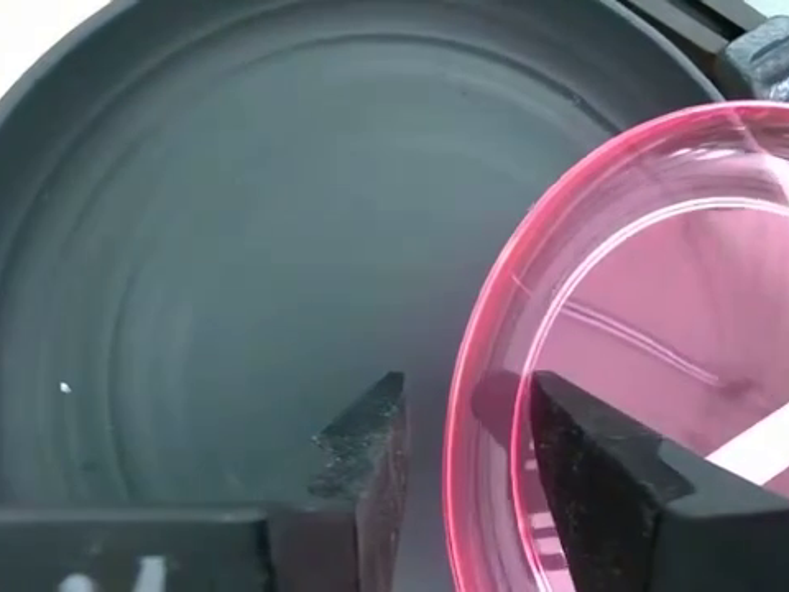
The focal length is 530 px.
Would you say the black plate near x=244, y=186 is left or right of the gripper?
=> left
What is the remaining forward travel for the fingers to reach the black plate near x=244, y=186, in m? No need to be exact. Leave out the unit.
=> 0.03
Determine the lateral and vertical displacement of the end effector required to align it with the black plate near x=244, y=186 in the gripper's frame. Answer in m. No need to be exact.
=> left by 0.05 / up by 0.04
